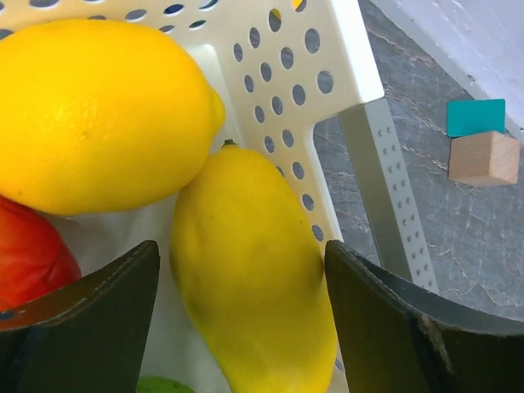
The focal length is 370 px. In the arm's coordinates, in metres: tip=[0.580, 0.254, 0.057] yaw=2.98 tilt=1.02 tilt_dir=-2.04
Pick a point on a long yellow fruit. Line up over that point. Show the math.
Long yellow fruit: at (252, 272)
Going straight down, the gripper lands at: (241, 246)
Error right in the picture ≈ -0.006 m (measured in the arm's xy plane; from this camera angle, the point appears right of the landing spot)
Error up in the picture ≈ -0.008 m
Picture right, in the arm's axes = (cos(yaw), sin(yaw)) = (cos(2.98), sin(2.98)) = (-0.987, 0.161)
Picture up, in the arm's axes = (-sin(yaw), cos(yaw)) = (-0.161, -0.987)
Move = error right × picture right + error up × picture up = -0.006 × (-0.987, 0.161) + (-0.008) × (-0.161, -0.987) = (0.007, 0.007) m
Target = tip + move = (0.580, 0.254) + (0.007, 0.007) = (0.587, 0.261) m
Distance to move = √(0.007² + 0.007²) = 0.010 m
Already lined up (within 0.02 m)? 0.010 < 0.02, so yes
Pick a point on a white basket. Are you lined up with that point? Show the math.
White basket: at (296, 51)
Going straight down, the gripper lands at: (241, 246)
Error right in the picture ≈ 0.011 m
Error up in the picture ≈ 0.072 m
Picture right, in the arm's axes = (cos(yaw), sin(yaw)) = (cos(2.98), sin(2.98)) = (-0.987, 0.161)
Picture up, in the arm's axes = (-sin(yaw), cos(yaw)) = (-0.161, -0.987)
Move = error right × picture right + error up × picture up = 0.011 × (-0.987, 0.161) + 0.072 × (-0.161, -0.987) = (-0.022, -0.069) m
Target = tip + move = (0.580, 0.254) + (-0.022, -0.069) = (0.558, 0.185) m
Distance to move = √((-0.022)² + (-0.069)²) = 0.072 m
Lined up (within 0.02 m)? 0.072 ≥ 0.02, so no
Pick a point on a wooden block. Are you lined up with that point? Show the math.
Wooden block: at (481, 158)
Going straight down, the gripper lands at: (241, 246)
Error right in the picture ≈ 0.180 m
Error up in the picture ≈ 0.052 m
Picture right, in the arm's axes = (cos(yaw), sin(yaw)) = (cos(2.98), sin(2.98)) = (-0.987, 0.161)
Picture up, in the arm's axes = (-sin(yaw), cos(yaw)) = (-0.161, -0.987)
Move = error right × picture right + error up × picture up = 0.180 × (-0.987, 0.161) + 0.052 × (-0.161, -0.987) = (-0.186, -0.022) m
Target = tip + move = (0.580, 0.254) + (-0.186, -0.022) = (0.394, 0.232) m
Distance to move = √((-0.186)² + (-0.022)²) = 0.187 m
Lined up (within 0.02 m)? 0.187 ≥ 0.02, so no
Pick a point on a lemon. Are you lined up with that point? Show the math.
Lemon: at (78, 111)
Going straight down, the gripper lands at: (241, 246)
Error right in the picture ≈ -0.061 m
Error up in the picture ≈ 0.041 m
Picture right, in the arm's axes = (cos(yaw), sin(yaw)) = (cos(2.98), sin(2.98)) = (-0.987, 0.161)
Picture up, in the arm's axes = (-sin(yaw), cos(yaw)) = (-0.161, -0.987)
Move = error right × picture right + error up × picture up = -0.061 × (-0.987, 0.161) + 0.041 × (-0.161, -0.987) = (0.054, -0.050) m
Target = tip + move = (0.580, 0.254) + (0.054, -0.050) = (0.634, 0.204) m
Distance to move = √(0.054² + (-0.050)²) = 0.074 m
Lined up (within 0.02 m)? 0.074 ≥ 0.02, so no
